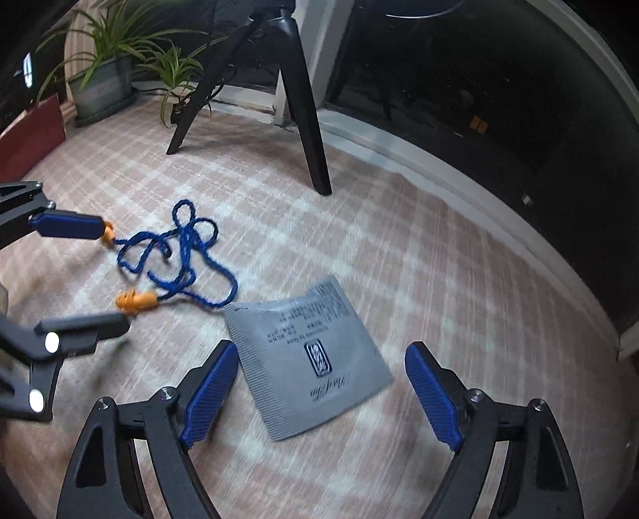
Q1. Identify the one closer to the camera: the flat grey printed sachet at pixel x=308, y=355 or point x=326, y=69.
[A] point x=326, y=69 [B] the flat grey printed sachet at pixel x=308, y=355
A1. [B]

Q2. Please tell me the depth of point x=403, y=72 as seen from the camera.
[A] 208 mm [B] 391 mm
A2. [A]

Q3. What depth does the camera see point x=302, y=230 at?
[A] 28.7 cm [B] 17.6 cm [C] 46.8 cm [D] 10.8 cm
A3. [B]

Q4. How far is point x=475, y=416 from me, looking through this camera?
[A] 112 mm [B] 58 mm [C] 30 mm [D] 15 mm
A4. [B]

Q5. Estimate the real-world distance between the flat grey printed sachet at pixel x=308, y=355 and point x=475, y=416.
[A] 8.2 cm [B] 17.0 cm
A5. [A]

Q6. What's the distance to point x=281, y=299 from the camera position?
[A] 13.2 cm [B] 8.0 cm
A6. [A]

